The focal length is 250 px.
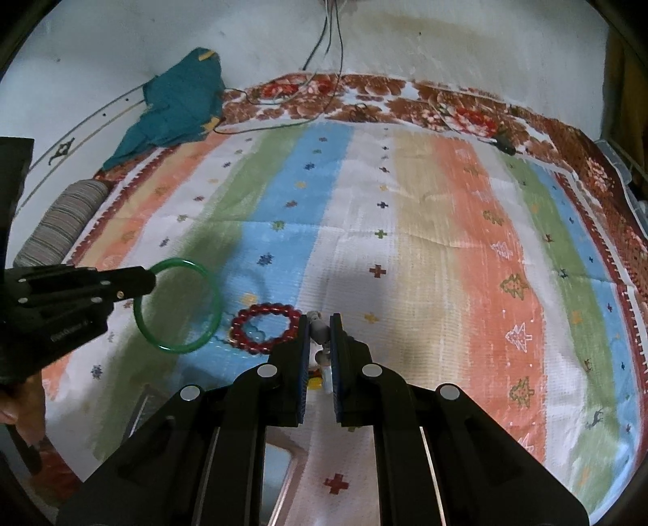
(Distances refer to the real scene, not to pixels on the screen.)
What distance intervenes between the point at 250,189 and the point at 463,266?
364 mm

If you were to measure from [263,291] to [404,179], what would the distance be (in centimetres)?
30.3

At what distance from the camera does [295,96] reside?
2.342ft

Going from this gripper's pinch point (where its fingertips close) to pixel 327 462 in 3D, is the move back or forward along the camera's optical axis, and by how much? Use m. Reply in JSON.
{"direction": "forward", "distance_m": 0.033}

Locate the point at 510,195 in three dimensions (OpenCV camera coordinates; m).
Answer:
(0.367, -0.135, 0.374)

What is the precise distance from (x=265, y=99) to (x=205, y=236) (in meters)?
0.65

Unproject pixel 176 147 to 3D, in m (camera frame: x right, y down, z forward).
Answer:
(-0.455, -0.363, 0.613)

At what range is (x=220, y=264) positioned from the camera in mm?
317

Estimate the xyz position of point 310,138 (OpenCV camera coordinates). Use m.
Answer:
(-0.031, -0.295, 0.529)

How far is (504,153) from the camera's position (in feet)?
1.58

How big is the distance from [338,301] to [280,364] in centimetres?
19.1

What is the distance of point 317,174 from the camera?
0.43 m

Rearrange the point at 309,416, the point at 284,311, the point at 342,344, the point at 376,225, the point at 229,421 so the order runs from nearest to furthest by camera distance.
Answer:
the point at 229,421
the point at 342,344
the point at 309,416
the point at 284,311
the point at 376,225

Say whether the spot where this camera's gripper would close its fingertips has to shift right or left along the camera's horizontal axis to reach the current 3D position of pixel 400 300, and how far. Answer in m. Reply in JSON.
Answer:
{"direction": "right", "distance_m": 0.083}

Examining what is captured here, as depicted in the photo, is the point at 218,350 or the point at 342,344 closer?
the point at 342,344

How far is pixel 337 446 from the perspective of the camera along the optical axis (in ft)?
0.57

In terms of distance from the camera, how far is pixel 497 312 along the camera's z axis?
9.47 inches

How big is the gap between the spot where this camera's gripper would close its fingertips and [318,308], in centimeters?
13.9

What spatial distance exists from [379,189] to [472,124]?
0.49m

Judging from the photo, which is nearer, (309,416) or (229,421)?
(229,421)

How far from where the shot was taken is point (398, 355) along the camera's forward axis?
22.7 centimetres

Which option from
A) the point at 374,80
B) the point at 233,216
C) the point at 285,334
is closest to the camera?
the point at 285,334

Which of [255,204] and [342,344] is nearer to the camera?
[342,344]

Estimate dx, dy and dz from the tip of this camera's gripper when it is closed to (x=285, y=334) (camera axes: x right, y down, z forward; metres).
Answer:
(-0.039, 0.034, 0.110)

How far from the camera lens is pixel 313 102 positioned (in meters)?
0.68

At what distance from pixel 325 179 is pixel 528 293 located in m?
0.37

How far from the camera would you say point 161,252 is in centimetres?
33.5
